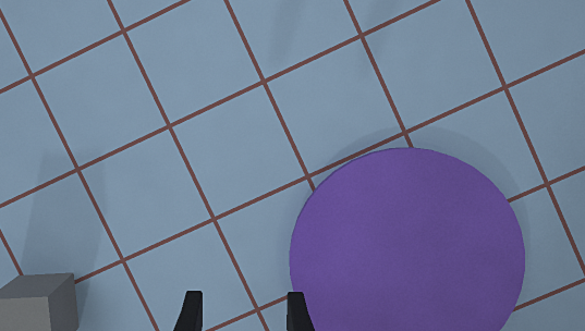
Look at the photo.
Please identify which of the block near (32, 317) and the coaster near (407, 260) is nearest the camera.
block
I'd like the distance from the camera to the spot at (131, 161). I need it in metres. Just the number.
0.185
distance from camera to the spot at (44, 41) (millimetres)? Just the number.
176
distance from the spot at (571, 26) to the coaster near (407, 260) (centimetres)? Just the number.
10.9
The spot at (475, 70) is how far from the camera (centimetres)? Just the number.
18.8
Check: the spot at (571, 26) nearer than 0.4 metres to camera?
yes
